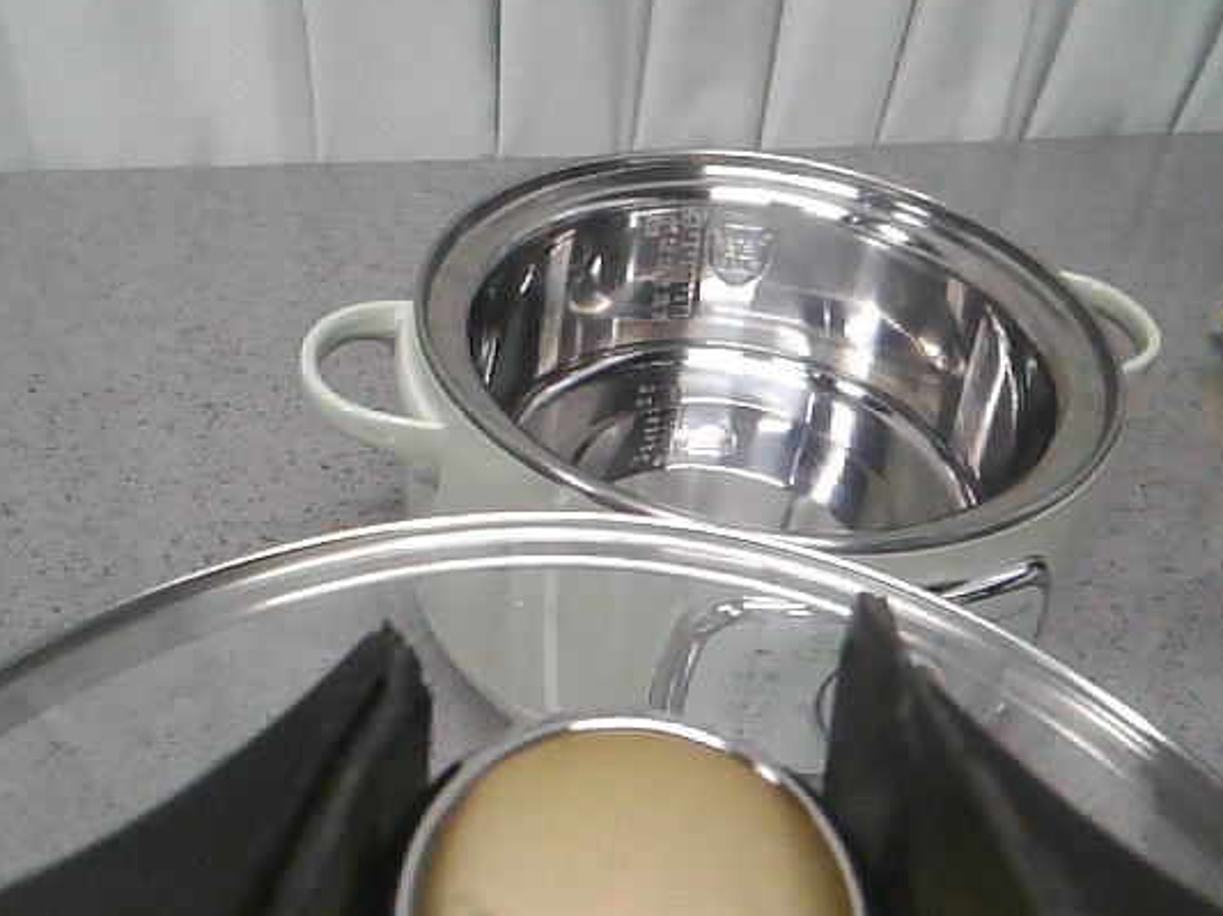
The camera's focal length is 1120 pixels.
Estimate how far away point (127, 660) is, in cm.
16.7
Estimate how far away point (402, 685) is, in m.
0.11
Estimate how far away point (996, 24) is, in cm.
80.0
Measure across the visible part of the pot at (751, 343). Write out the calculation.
Real span: about 22.0 cm
Edge pixels: (417, 299), (1115, 438)
Apparent span = sqrt((1115 - 417)^2 + (438 - 299)^2) = 712 px
